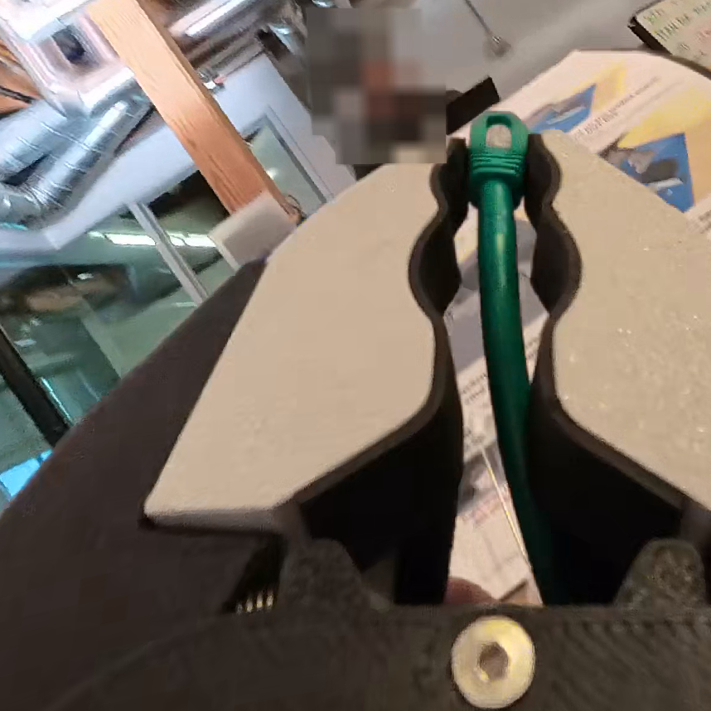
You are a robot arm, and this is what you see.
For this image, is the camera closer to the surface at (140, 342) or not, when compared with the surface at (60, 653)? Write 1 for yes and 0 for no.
0
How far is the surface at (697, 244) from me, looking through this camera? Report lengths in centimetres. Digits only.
8.7
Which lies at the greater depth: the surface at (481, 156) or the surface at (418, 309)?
surface at (481, 156)
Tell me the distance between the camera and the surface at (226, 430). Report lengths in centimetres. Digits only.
7.8
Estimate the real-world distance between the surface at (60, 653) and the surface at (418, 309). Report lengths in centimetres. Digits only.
4.6
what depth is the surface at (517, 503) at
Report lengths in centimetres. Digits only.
9.9
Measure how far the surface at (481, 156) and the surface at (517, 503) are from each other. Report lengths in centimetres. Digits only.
5.8
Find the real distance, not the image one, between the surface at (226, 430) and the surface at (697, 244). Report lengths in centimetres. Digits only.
6.6
